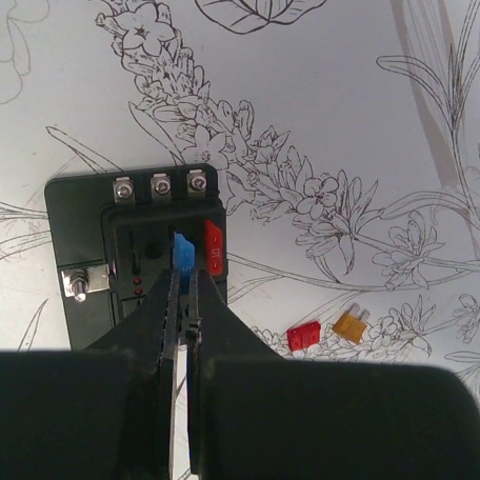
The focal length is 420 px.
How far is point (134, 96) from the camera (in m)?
0.161
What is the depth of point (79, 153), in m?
0.162
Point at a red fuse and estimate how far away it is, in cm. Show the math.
Pixel: (303, 337)
Endpoints: (287, 341), (319, 331)
Size in pixels = sqrt((319 - 287)^2 + (341 - 331)^2) = 34 px
Actual size: about 1.9 cm
Distance from the camera = focal length * actual size / size in pixels = 420 * 1.9 / 34 = 23.5 cm
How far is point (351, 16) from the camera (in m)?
0.175
